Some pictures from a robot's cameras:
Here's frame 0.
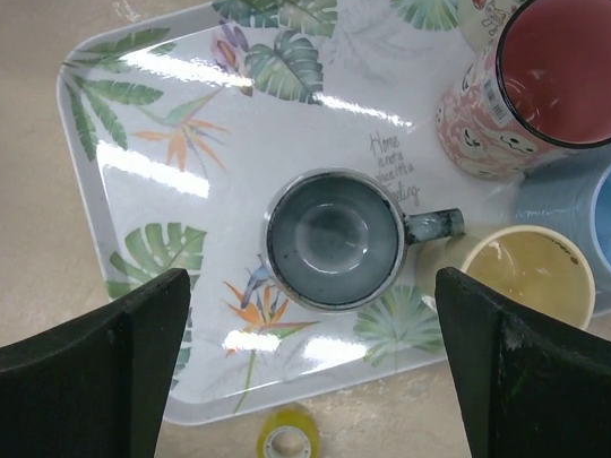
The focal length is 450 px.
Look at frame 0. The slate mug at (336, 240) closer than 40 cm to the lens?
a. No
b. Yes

b.

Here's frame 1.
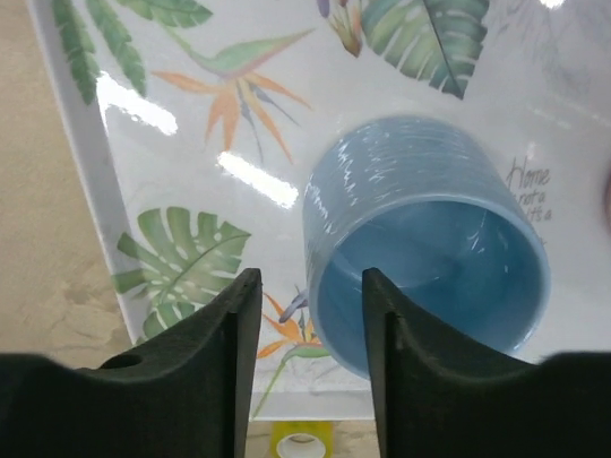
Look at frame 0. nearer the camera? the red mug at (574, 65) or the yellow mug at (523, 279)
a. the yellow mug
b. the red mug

b.

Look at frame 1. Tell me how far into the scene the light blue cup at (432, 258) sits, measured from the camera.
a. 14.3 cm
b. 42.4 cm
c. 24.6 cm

c.

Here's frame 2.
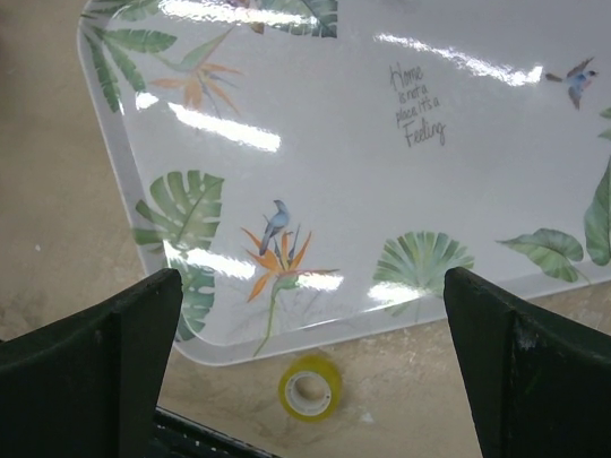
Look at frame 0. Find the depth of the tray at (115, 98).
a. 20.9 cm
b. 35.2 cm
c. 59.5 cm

b.

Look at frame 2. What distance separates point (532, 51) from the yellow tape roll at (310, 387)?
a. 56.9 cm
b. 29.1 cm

b.

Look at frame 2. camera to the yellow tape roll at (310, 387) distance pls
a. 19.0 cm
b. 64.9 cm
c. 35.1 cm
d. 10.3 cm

c.

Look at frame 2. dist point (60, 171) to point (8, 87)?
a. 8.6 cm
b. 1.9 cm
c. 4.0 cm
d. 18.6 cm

a.

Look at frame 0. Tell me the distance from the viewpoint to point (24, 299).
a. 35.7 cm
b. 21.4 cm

a.

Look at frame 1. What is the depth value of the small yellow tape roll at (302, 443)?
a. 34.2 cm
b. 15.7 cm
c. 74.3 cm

a.

